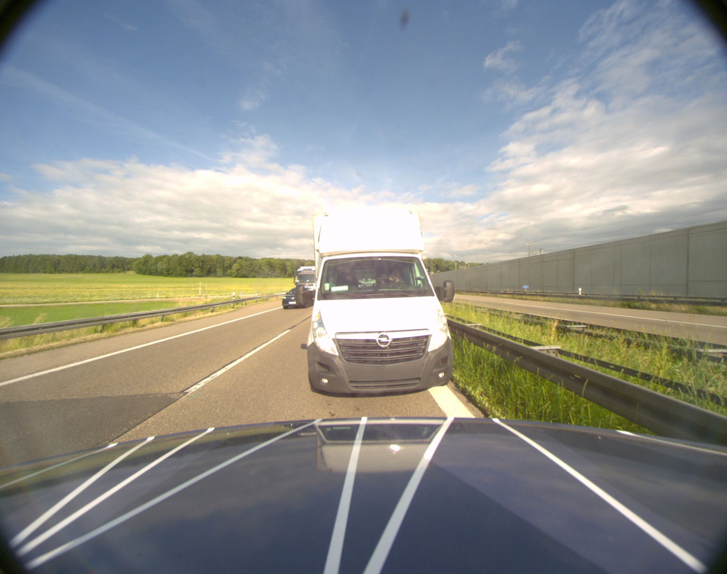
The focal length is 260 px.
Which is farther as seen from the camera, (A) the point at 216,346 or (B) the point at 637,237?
(B) the point at 637,237

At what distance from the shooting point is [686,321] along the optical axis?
11.4 m

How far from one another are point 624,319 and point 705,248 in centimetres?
1395

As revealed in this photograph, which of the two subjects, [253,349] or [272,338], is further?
[272,338]

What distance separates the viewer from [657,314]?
14599 millimetres

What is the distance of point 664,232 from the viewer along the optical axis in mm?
20649

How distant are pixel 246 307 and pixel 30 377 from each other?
18.0 meters

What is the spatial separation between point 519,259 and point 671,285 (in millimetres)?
19943

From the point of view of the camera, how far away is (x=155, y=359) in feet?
21.3

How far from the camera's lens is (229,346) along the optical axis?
779cm

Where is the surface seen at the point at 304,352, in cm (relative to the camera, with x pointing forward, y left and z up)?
(338, 80, -83)

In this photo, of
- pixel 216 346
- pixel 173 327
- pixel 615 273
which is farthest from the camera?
pixel 615 273

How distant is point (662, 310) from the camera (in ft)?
51.0

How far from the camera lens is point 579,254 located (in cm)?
2879

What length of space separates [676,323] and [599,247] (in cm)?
1985

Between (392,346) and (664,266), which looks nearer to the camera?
(392,346)

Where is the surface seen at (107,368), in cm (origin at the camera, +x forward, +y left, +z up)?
(592, 599, -182)

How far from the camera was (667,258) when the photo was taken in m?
20.5

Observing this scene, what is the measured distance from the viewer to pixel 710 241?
18.0 m

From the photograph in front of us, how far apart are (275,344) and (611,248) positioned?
107ft

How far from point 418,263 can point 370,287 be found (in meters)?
1.16

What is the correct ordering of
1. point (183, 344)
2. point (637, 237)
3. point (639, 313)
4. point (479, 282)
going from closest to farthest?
point (183, 344) < point (639, 313) < point (637, 237) < point (479, 282)

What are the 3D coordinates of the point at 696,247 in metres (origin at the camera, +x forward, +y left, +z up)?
(18.71, -24.32, 3.10)
